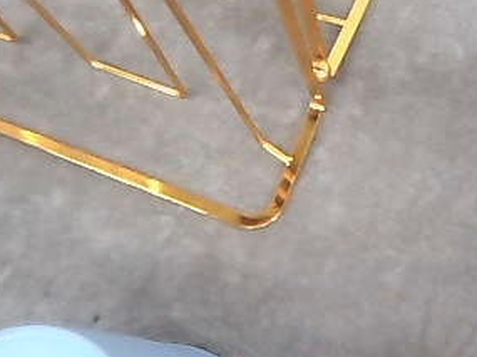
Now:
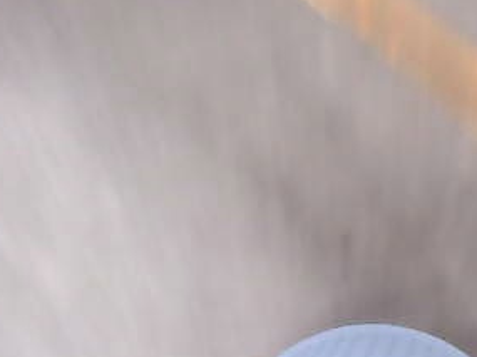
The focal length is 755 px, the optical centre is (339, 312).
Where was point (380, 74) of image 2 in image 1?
[90, 173]
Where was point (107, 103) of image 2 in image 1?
out of view
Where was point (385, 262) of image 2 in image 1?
[124, 300]
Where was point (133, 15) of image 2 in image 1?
out of view
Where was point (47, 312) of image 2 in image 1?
out of view
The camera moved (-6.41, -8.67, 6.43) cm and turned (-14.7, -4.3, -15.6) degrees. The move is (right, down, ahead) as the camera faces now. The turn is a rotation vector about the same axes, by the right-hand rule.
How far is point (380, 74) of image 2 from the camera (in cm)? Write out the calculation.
In image 1: (90, 173)
Lens distortion: small
Without the rotation = (90, 173) rotated by (14.7, 4.3, 15.6) degrees = (208, -96)
Parallax in x = 208 - 380 = -172 px
Pixels from centre = 208 - 339 = -131 px
Depth = (focal length * move right - pixels from centre * move ahead) / parallax = (755 * (-6.41) - (-131) * 6.43) / (-172) = (-4839.55 - (-842.33)) / (-172) = -3997.22 / (-172) = 23.2 cm
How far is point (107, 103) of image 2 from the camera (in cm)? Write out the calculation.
In image 1: out of view, so can't triangulate
Depth by eye ≈ 24.5 cm
